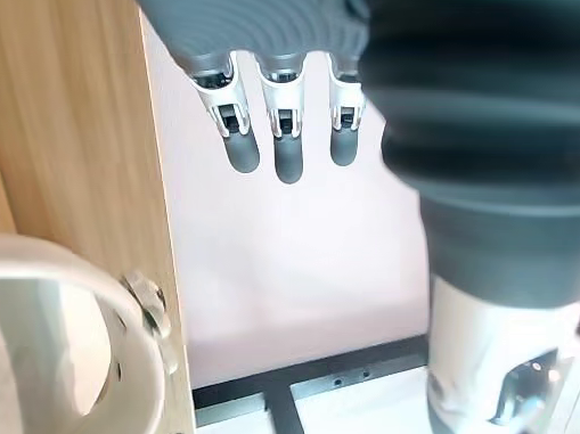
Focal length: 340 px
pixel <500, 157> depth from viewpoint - 5.5 centimeters.
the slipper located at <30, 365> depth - 10.9 centimeters.
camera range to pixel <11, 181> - 15.1 centimeters.
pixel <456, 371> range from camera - 7.6 centimeters.
